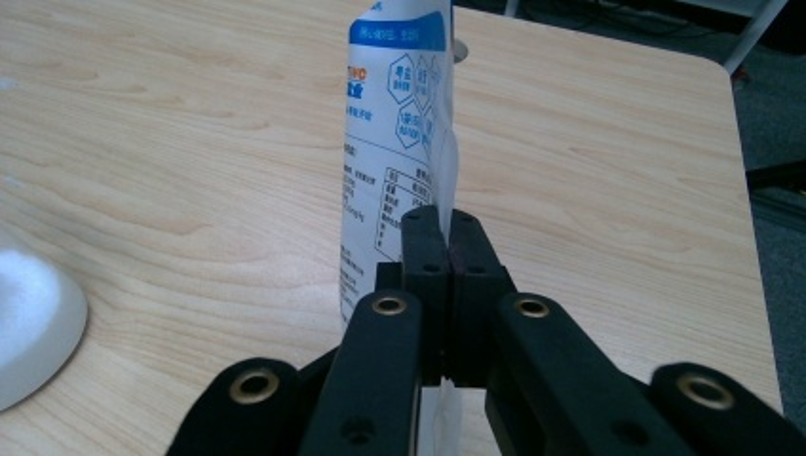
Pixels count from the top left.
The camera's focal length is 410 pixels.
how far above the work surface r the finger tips The tips are 11.4 cm up.
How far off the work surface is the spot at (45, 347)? It's 1.8 cm up.
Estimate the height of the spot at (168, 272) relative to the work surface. It's 0.0 cm up.
